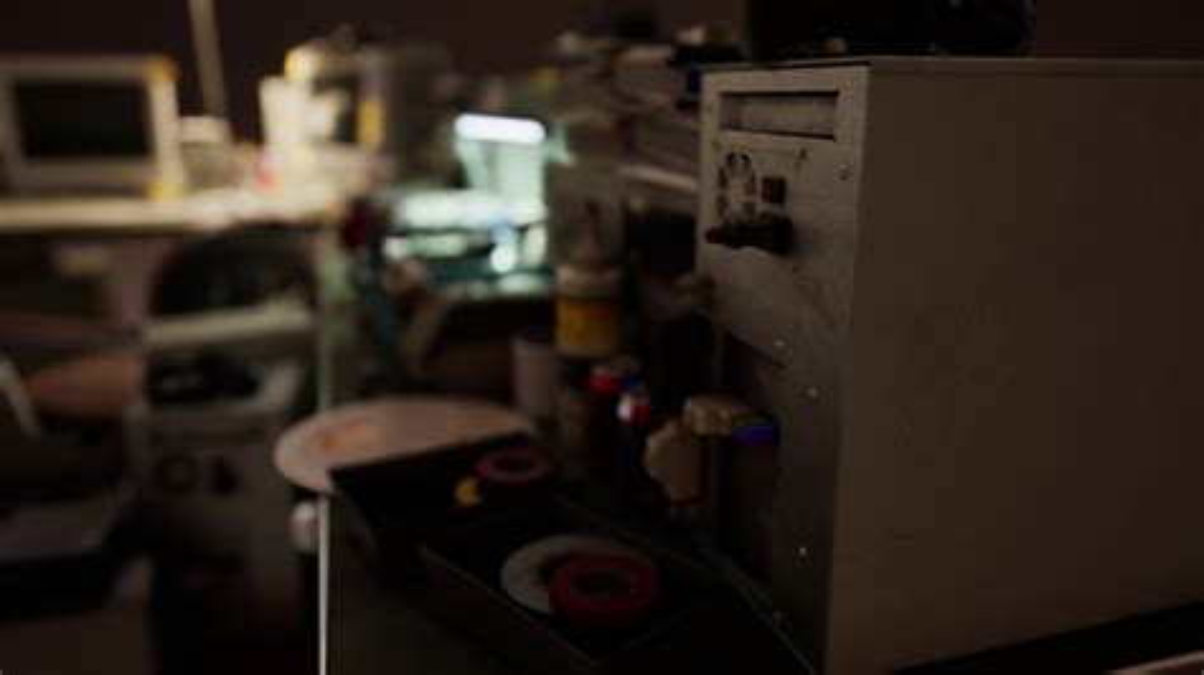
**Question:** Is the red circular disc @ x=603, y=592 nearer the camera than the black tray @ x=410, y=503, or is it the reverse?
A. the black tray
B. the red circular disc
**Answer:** B. the red circular disc

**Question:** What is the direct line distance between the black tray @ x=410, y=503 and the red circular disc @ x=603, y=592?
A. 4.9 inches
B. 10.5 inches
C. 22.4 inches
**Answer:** B. 10.5 inches

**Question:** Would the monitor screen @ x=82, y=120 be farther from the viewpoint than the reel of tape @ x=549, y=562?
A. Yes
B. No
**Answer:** A. Yes

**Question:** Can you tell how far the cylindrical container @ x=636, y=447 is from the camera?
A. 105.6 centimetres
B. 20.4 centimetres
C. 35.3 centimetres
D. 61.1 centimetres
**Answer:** A. 105.6 centimetres

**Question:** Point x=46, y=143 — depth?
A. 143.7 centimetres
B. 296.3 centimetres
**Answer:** B. 296.3 centimetres

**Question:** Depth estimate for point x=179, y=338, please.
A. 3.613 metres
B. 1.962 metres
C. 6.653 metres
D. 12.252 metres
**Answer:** B. 1.962 metres

